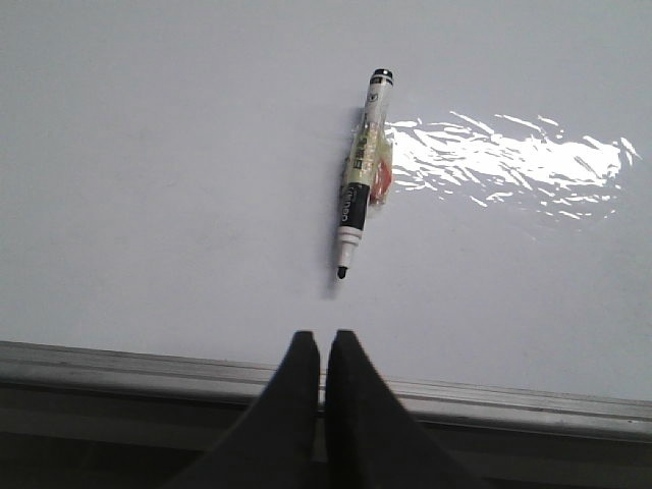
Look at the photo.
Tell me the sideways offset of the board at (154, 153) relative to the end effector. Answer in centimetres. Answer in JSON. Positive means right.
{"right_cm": -10.7}

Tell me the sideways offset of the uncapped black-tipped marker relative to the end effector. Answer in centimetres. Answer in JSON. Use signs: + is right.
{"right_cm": 2.4}

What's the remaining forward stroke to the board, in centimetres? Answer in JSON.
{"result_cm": 22.3}

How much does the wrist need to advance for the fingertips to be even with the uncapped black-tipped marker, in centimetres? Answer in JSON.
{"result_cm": 19.4}

